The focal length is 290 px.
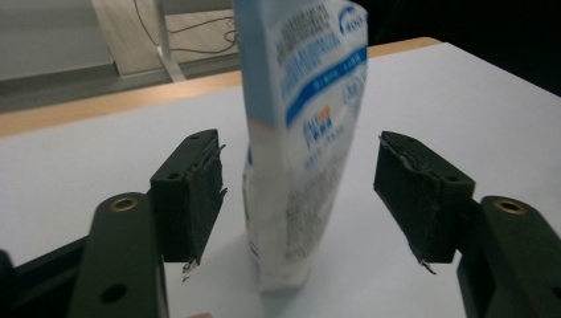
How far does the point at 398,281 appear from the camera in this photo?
0.692 ft

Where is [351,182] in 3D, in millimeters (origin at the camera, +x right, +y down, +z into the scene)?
(68, 22, 276)

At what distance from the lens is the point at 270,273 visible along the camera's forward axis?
0.160m

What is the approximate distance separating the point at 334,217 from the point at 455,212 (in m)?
0.172

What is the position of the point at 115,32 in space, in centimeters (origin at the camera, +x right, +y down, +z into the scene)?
(-105.8, -81.3, 182.9)

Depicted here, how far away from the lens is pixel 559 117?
15.88 inches

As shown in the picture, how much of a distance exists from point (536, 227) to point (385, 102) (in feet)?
1.124

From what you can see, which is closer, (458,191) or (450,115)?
(458,191)

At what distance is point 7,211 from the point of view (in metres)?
0.215

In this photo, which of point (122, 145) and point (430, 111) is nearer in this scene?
point (122, 145)

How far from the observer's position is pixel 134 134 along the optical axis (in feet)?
0.947

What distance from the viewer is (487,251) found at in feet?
0.209

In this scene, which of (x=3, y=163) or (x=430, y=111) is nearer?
(x=3, y=163)

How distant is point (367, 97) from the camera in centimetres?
38.7

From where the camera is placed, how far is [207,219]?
3.39 inches

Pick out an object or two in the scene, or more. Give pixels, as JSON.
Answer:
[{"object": "pouch", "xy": [301, 133]}]

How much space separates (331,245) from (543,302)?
0.182 m

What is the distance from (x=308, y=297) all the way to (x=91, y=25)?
156.4cm
